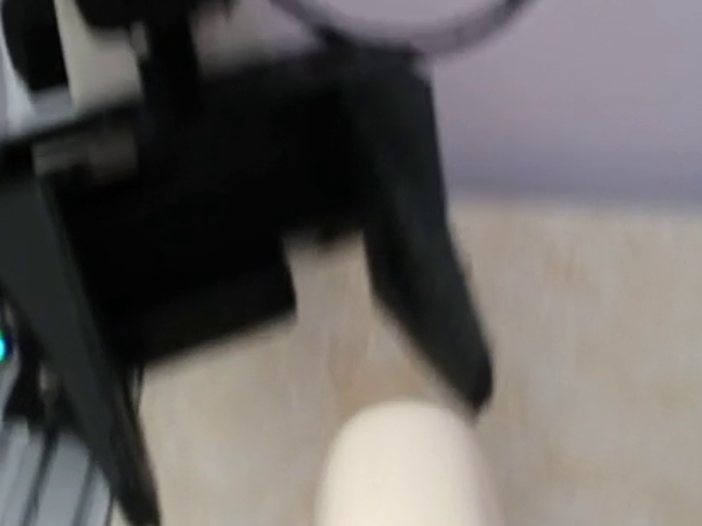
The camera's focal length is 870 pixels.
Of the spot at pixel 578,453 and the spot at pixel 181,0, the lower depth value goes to the spot at pixel 181,0.
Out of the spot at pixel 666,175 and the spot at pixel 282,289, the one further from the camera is the spot at pixel 666,175.
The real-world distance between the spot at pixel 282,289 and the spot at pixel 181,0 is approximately 8.8 cm.
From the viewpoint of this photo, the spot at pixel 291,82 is 21.2 cm away.
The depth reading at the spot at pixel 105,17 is 17.1 cm.
